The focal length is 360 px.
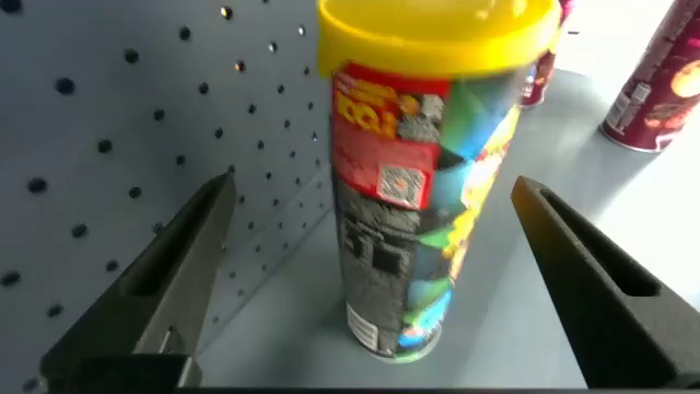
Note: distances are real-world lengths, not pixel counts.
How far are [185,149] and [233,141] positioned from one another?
3.0 cm

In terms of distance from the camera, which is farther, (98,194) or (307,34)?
(307,34)

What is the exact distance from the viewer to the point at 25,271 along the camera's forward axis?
0.128 meters

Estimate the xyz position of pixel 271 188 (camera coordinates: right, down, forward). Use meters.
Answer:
(-0.052, -0.011, 0.237)

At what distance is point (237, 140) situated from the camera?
19.6cm

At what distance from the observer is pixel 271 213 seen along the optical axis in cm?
24.8

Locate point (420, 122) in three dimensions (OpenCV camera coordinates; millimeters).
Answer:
(19, -23, 97)

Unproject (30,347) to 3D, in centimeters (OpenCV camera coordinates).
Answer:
(-12.4, 5.5, 13.7)

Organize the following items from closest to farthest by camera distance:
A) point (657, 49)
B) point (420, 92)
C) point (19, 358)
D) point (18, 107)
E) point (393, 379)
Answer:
point (420, 92), point (18, 107), point (19, 358), point (393, 379), point (657, 49)

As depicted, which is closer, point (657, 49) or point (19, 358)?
point (19, 358)

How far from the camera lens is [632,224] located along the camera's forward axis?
29.2 cm

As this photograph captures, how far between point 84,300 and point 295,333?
128mm

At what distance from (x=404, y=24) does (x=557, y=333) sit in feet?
0.745

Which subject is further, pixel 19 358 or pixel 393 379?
pixel 393 379

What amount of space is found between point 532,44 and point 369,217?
74 mm

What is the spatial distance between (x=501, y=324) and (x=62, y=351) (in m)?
0.239

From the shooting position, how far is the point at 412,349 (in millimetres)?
210

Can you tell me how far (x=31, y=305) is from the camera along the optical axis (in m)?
0.133

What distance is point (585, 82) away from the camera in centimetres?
46.5

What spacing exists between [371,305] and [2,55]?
16.7 centimetres

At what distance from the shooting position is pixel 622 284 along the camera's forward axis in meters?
0.082

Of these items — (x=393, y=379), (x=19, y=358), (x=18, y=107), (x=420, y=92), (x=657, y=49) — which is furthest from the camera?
(x=657, y=49)

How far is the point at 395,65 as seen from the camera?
8.6 cm
